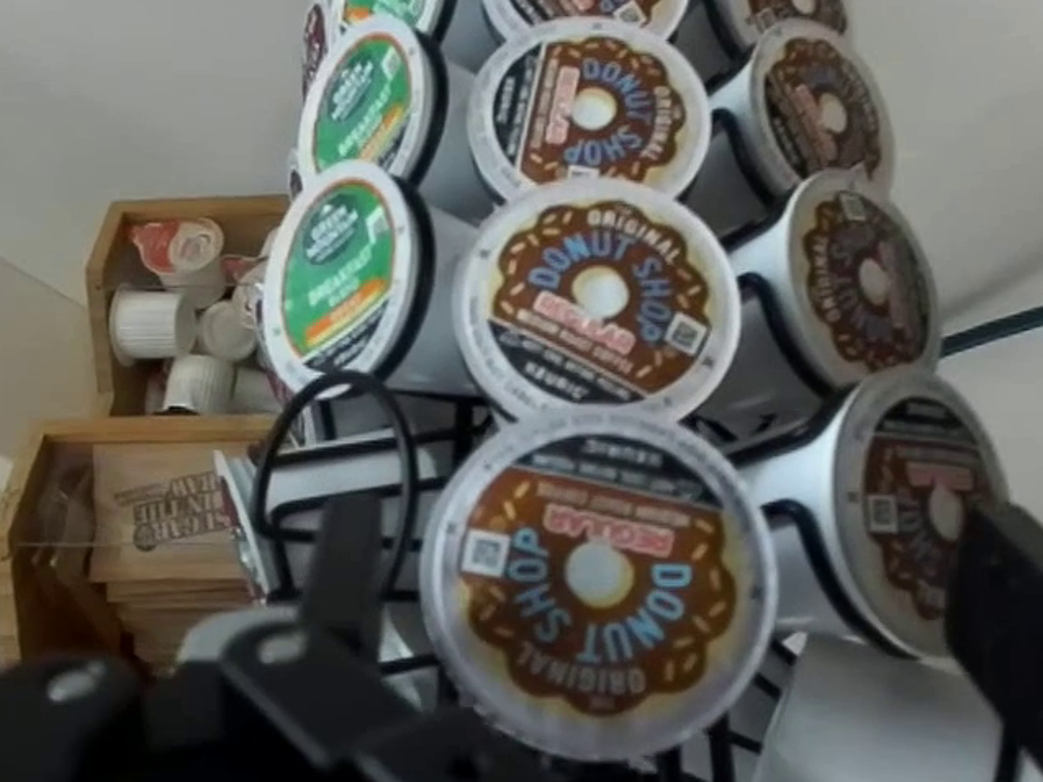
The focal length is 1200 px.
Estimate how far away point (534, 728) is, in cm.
16.7
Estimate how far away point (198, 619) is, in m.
0.461
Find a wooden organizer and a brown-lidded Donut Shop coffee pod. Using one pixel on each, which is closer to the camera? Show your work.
Wooden organizer: pixel (248, 216), depth ≈ 53.7 cm
Brown-lidded Donut Shop coffee pod: pixel (866, 478), depth ≈ 20.5 cm
Compare the depths: 20.5 < 53.7
Closer: brown-lidded Donut Shop coffee pod
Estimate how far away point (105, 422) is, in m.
0.460
